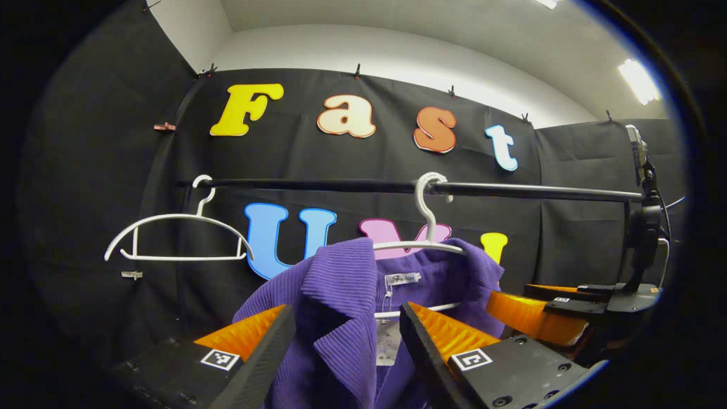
- What's the camera's distance to the purple ribbed cardigan @ x=349, y=309 (centimeters)?
- approx. 16.1 centimetres
- Tell me the distance from the viewpoint to the black rail @ x=335, y=185. (Unit: centimeters)
- approx. 27.9 centimetres
- How far away from the viewer does the spot at x=503, y=98 sit (centimeters)?
- approx. 128.4 centimetres
- Determine whether the spot at x=364, y=272 or the spot at x=413, y=64 is closer to the camera.
- the spot at x=364, y=272
- Nearer to camera: the spot at x=447, y=336, or the spot at x=509, y=218?
- the spot at x=447, y=336
- how about the spot at x=333, y=306, is it farther than 10 centimetres from the camera
- yep
